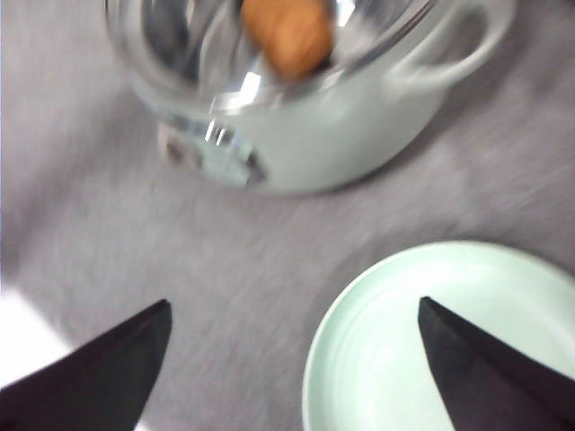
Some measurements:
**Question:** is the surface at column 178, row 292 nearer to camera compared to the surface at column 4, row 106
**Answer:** yep

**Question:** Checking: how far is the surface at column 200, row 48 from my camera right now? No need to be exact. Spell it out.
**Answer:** three hundred forty-six millimetres

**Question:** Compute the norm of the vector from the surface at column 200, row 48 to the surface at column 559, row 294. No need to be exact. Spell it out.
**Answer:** three hundred twenty-four millimetres

